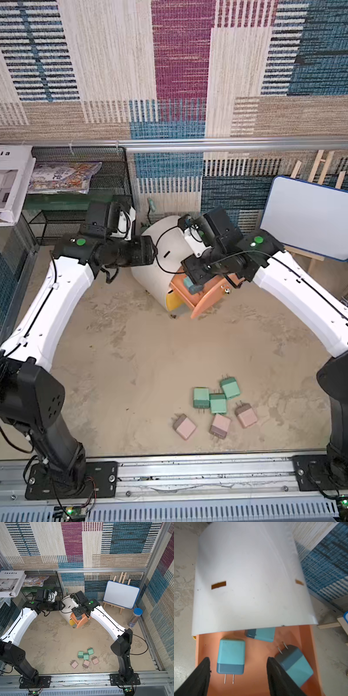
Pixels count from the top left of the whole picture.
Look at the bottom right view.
Query: closer one? the light blue plug at pixel (231, 653) / the pulled-out peach drawer at pixel (258, 654)
Result: the light blue plug
Query: Give the depth of the point at (209, 684) relative to the camera. A rough figure will do. Write numbers in words.
Result: fourteen centimetres
Query: Which is the closer of the two, the point at (283, 555) or the point at (202, 646)?
Result: the point at (202, 646)
Query: distance from camera to the point at (281, 533)? A rough figure will do. Write numbers in words.
Result: seventeen centimetres
Query: Who's closer to the camera, the point at (301, 536) or the point at (175, 677)?
Result: the point at (175, 677)
Query: Estimate the camera's range to the point at (313, 647). A rough figure will do. Write numbers in words.
Result: eighteen centimetres
